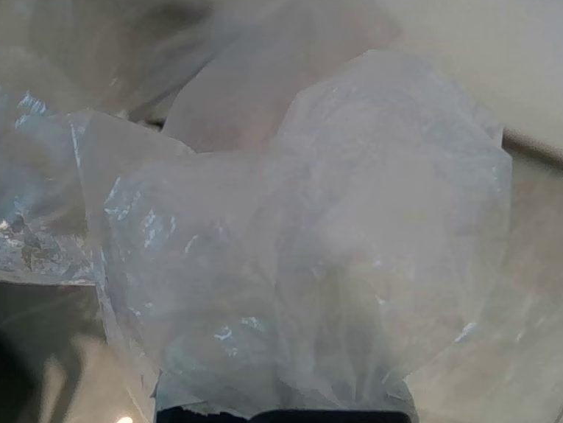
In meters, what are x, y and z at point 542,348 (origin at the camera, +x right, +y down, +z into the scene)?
(0.333, 0.177, 0.662)

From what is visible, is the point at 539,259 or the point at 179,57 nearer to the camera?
the point at 179,57

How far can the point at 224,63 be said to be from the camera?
1.739 feet

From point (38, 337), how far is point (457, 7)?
0.62m

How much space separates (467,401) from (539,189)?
0.935ft

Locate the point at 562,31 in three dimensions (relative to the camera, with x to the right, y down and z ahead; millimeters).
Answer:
(317, -205, 588)

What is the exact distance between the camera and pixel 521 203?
62.1 cm

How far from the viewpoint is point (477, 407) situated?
663 millimetres

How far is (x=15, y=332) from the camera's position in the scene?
1.774 ft

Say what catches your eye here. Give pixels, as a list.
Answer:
- trash bag (260, 239)

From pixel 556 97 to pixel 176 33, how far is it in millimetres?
447

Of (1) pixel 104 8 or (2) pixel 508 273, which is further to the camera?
(2) pixel 508 273

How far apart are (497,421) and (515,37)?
1.596 ft

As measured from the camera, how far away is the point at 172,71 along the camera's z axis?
525 millimetres

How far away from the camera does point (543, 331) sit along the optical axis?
657 millimetres

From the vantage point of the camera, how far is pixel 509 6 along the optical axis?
572mm

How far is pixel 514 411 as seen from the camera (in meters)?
0.67
